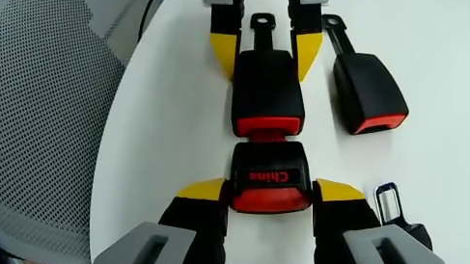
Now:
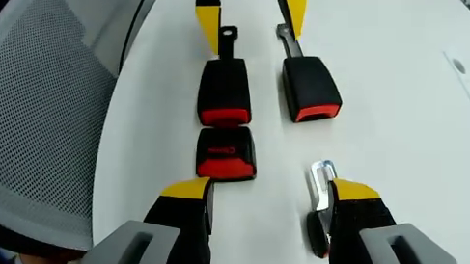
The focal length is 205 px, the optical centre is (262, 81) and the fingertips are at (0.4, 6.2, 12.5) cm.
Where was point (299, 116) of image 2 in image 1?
[361, 127]
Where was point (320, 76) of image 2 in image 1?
[381, 79]
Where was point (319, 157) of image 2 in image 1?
[381, 178]
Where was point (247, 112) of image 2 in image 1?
[300, 121]
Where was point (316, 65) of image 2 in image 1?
[373, 64]
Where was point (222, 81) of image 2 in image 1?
[262, 80]
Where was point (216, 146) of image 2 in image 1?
[260, 170]
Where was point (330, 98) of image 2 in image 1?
[397, 107]
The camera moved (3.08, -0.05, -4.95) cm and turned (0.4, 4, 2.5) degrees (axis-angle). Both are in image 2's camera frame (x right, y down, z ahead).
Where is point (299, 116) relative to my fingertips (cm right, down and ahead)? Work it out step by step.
Match in image 1: (361, 127)
Lens distortion: too large to triangulate
Depth ~ 19.6 cm
Right of the camera = (x - centre x) * depth / focal length = (299 - 262) * 19.6 / 205 = 3.5 cm
Down from the camera = (y - centre y) * depth / focal length = (116 - 81) * 19.6 / 205 = 3.3 cm
Offset = (right, down, depth) - fingertips = (3.5, 3.3, 19.6) - (0.4, 6.2, 12.5) = (3.1, -2.9, 7.1) cm
Would closing now pinch that exact spot? no
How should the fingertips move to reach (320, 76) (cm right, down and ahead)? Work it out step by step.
Match in image 1: (381, 79)
Lens distortion: too large to triangulate
Depth ~ 20.8 cm
Right of the camera = (x - centre x) * depth / focal length = (320 - 262) * 20.8 / 205 = 5.9 cm
Down from the camera = (y - centre y) * depth / focal length = (76 - 81) * 20.8 / 205 = -0.5 cm
Offset = (right, down, depth) - fingertips = (5.9, -0.5, 20.8) - (0.4, 6.2, 12.5) = (5.5, -6.7, 8.3) cm
Would closing now pinch that exact spot? no
